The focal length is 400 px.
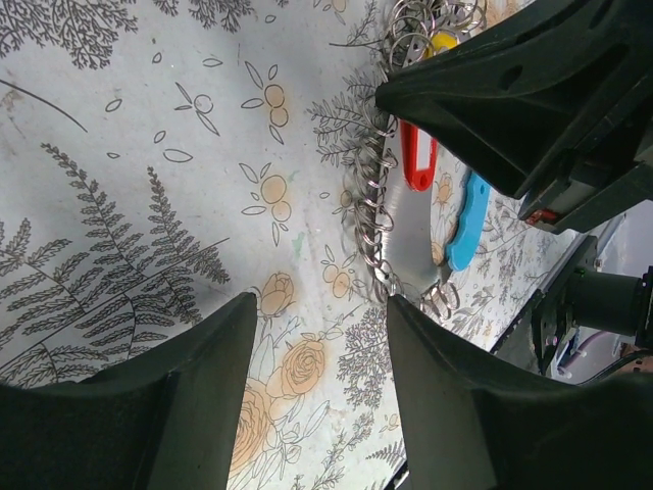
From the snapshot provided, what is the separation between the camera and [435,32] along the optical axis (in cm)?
22.3

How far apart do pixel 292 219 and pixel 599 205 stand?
0.11 m

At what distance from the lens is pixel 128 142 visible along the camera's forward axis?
0.398 ft

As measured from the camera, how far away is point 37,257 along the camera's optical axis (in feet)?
0.35

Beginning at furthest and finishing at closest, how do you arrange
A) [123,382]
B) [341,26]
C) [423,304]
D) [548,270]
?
[548,270] > [423,304] > [341,26] > [123,382]

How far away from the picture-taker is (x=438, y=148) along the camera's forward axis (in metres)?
0.24

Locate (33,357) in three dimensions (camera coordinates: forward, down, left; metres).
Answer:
(0.110, 0.030, 0.083)

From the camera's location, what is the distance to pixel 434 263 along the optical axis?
245mm

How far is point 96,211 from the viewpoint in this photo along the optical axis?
117 millimetres

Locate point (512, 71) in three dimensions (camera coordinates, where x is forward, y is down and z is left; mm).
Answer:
(124, -56, -58)

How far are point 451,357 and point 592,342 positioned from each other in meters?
0.57

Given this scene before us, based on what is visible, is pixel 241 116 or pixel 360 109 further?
pixel 360 109

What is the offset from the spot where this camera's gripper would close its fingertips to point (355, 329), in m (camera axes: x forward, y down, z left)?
(0.057, 0.022, -0.018)

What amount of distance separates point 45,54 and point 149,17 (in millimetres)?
33

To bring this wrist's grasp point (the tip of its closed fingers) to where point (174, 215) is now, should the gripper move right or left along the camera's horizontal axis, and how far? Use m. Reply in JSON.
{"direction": "left", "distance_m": 0.048}

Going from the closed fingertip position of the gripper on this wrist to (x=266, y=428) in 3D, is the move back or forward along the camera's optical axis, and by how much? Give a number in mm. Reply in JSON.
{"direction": "forward", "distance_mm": 22}

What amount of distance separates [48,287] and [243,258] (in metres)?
0.06

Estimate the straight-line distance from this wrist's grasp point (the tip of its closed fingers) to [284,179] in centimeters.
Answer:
5.2

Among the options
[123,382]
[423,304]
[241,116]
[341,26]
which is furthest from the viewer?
[423,304]

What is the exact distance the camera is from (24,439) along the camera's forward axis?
4.1cm

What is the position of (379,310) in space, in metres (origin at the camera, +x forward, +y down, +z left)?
(0.218, 0.033, -0.027)

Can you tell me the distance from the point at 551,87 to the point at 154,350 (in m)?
0.13

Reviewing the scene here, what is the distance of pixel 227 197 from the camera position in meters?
0.15

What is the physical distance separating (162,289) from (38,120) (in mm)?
60

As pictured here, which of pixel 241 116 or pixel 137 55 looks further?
pixel 241 116

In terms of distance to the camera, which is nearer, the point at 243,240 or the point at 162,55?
the point at 162,55

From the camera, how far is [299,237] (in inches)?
6.82
